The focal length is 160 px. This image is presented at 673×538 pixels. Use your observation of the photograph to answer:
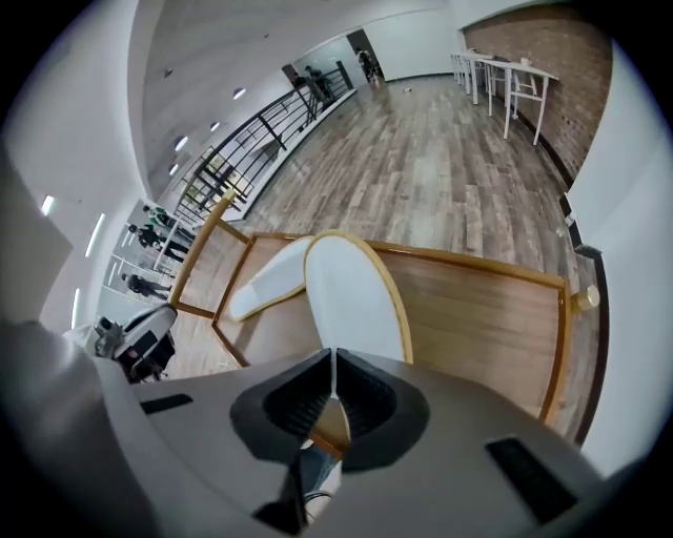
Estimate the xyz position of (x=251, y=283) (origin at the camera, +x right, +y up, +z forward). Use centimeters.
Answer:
(-18.9, -2.1, 33.9)

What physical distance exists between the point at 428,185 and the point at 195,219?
520.0 centimetres

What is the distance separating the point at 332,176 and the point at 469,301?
183.2 centimetres

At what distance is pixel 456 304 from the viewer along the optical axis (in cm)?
16.5

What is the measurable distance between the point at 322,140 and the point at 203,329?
3.466 meters

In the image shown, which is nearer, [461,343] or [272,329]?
[461,343]

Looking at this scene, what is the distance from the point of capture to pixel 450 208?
869 mm

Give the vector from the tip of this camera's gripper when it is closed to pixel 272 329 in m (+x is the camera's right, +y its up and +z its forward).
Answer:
(-0.106, -0.048, 0.164)

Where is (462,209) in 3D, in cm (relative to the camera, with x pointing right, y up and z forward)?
(82.4, 41.8, 82.9)

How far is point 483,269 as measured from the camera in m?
0.158

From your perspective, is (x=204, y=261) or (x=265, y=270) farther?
(x=204, y=261)

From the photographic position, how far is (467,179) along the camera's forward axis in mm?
874

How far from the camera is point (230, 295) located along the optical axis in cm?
37.8

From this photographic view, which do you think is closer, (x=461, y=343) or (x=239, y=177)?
(x=461, y=343)

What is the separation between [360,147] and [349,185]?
75.1 cm

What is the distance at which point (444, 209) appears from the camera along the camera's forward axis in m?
0.889

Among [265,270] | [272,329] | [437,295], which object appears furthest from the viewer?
[265,270]

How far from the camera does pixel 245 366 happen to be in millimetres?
258

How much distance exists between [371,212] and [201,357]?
2547mm

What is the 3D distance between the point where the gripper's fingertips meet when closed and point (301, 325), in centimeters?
15.3

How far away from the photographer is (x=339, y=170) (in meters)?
1.594

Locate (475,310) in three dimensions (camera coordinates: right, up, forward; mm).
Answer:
(169, -44, 152)

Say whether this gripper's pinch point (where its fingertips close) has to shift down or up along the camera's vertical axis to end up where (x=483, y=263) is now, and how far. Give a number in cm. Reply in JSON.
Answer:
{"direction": "up", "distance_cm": 6.6}

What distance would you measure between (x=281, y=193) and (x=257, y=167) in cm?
120.4

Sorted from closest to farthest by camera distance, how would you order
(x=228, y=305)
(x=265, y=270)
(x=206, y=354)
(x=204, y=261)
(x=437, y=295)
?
(x=437, y=295) < (x=265, y=270) < (x=228, y=305) < (x=206, y=354) < (x=204, y=261)

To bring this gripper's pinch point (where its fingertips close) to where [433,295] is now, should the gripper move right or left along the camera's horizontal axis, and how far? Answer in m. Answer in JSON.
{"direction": "right", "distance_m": 0.132}

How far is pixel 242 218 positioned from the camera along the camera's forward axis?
2176mm
